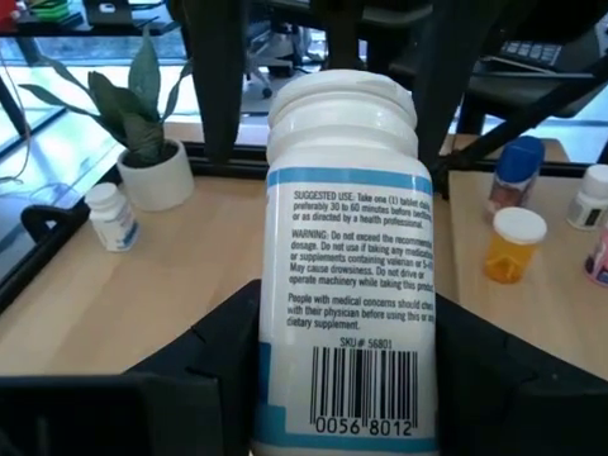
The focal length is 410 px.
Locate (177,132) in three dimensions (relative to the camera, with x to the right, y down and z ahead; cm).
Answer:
(-26.3, -19.9, 85.2)

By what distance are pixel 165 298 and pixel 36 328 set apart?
0.501 feet

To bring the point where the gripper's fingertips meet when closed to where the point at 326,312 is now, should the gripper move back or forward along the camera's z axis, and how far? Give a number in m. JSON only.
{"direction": "back", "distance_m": 0.031}

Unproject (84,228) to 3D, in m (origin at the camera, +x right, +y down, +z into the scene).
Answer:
(-0.338, 0.001, 0.624)

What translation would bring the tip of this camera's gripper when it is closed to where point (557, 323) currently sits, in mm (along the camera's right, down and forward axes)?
(237, 73, 287)

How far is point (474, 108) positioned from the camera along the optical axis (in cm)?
71.5

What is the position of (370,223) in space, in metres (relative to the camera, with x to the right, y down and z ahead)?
(0.014, -0.001, 0.084)

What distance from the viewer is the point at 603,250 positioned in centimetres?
41.1

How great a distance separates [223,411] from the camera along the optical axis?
6.5 centimetres

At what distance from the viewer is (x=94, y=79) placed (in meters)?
0.488

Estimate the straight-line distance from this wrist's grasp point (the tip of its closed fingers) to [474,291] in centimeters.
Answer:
36.8

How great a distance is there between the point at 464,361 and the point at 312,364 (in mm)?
27

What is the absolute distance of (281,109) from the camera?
0.104m

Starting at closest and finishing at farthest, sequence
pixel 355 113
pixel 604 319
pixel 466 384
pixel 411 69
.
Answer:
pixel 466 384, pixel 355 113, pixel 604 319, pixel 411 69

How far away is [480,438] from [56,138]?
3.554 meters

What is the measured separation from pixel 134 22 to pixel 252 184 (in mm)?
1964

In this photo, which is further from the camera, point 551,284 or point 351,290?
point 551,284

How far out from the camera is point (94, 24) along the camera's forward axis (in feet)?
7.468

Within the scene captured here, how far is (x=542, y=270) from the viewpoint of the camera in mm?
454

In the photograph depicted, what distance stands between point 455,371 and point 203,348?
4.6cm

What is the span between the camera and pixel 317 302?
80 millimetres

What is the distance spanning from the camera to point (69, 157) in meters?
2.756

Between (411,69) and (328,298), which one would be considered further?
(411,69)

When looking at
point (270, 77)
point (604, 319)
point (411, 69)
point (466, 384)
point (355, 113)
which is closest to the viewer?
point (466, 384)

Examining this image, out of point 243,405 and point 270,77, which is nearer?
point 243,405

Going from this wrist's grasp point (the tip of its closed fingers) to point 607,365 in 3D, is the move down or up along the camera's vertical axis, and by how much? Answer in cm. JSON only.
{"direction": "down", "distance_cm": 10.1}

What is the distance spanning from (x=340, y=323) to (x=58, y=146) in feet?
11.120
